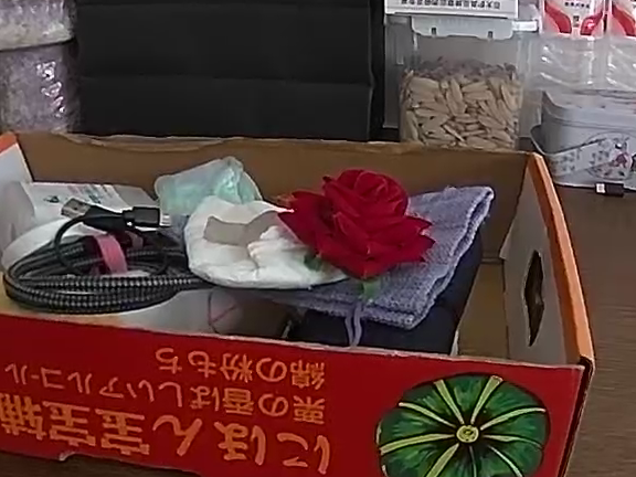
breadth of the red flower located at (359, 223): 4.6 cm
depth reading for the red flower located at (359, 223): 31.7 cm
